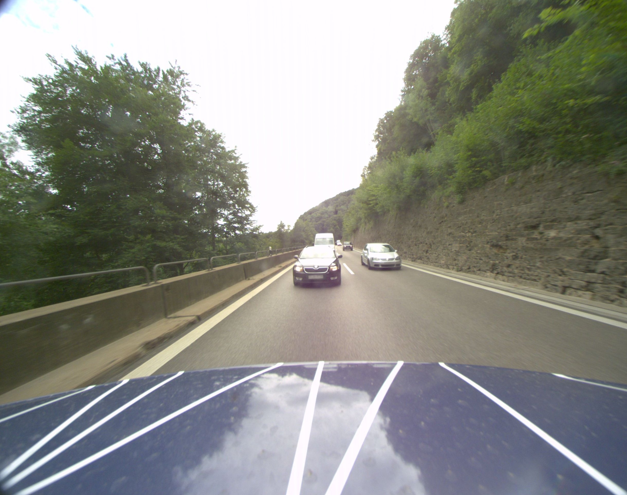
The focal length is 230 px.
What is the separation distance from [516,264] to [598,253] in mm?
2183

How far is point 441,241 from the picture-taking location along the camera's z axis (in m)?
12.4

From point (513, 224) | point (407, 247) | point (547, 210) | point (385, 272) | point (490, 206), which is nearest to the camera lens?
point (547, 210)

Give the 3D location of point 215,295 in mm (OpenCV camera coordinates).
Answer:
(-2927, 1444, 7158)

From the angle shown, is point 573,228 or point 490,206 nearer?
point 573,228

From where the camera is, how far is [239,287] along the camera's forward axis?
893cm

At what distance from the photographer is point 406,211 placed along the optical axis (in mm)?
19492

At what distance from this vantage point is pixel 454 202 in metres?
11.8

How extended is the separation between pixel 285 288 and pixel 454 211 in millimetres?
9335

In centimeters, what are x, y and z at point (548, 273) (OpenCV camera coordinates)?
(641, 70, 612)

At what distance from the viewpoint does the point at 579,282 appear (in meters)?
5.31

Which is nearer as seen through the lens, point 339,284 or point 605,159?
point 605,159

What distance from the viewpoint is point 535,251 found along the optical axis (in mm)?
6673

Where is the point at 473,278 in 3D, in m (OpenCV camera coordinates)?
(6.22, 1.21, 8.82)

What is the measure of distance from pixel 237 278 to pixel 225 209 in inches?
786

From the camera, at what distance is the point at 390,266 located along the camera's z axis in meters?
14.5

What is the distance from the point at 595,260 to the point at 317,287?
275 inches

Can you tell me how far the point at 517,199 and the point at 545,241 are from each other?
194 centimetres

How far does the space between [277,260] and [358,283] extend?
869cm

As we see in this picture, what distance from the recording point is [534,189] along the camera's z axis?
7.10 meters

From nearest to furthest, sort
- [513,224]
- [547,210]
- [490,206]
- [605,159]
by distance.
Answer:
[605,159] < [547,210] < [513,224] < [490,206]

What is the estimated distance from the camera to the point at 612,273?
4725 mm
